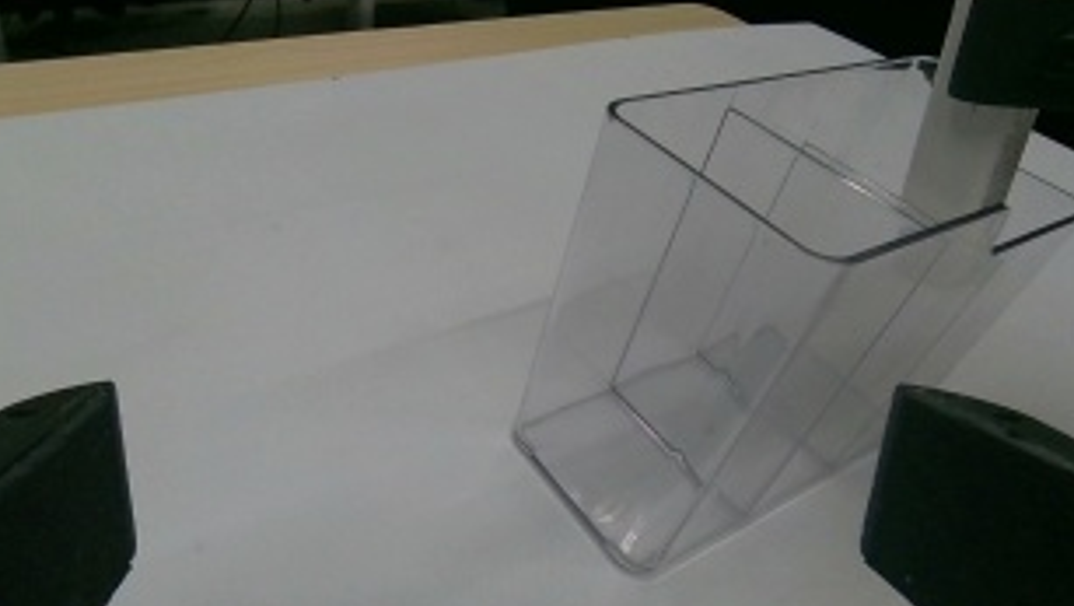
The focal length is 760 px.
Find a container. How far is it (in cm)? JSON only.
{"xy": [771, 292], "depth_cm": 13.9}
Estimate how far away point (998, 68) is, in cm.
16.7
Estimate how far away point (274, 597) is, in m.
0.182
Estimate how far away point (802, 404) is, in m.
0.167
